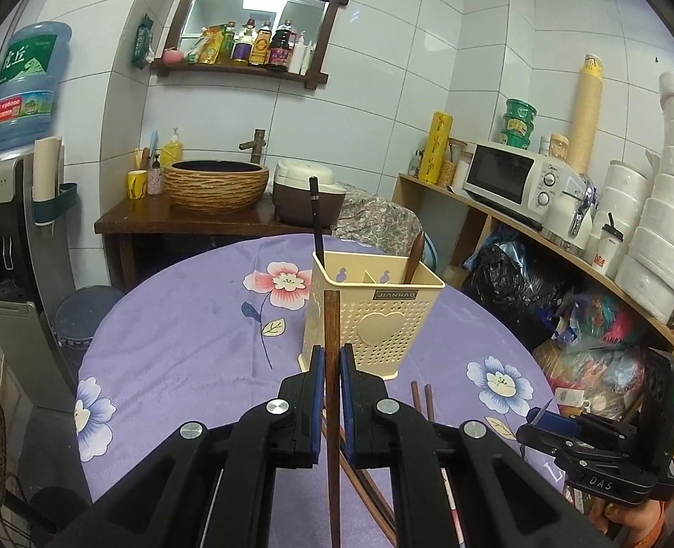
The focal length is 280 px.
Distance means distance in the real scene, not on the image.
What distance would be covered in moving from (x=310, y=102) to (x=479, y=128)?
789 millimetres

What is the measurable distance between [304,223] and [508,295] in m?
0.68

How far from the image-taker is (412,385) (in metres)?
0.35

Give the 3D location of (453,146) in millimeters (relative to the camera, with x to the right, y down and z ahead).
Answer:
(552, -608, 1155)

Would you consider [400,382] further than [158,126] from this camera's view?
No

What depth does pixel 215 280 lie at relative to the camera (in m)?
0.47

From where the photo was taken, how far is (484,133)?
3.436 feet

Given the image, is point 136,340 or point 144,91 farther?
point 144,91

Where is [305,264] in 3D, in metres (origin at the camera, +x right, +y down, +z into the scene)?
(-0.067, -0.020, 0.603)

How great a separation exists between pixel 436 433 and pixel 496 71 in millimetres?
1497

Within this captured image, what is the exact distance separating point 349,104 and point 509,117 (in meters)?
0.72

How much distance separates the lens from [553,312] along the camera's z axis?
66.3 cm

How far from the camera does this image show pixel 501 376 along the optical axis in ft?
1.30

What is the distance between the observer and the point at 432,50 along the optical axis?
3.525ft

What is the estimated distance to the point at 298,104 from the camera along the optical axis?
1.06 m

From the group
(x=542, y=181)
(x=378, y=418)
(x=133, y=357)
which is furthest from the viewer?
(x=542, y=181)

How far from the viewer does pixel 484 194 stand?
3.253 feet

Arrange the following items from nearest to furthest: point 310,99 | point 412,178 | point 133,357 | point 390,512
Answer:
point 390,512
point 133,357
point 310,99
point 412,178

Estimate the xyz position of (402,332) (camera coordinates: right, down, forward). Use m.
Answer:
(0.077, 0.068, 0.315)

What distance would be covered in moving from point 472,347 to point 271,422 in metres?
0.48

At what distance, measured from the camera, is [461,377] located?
0.38 metres

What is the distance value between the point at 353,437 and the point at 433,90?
1.61 m
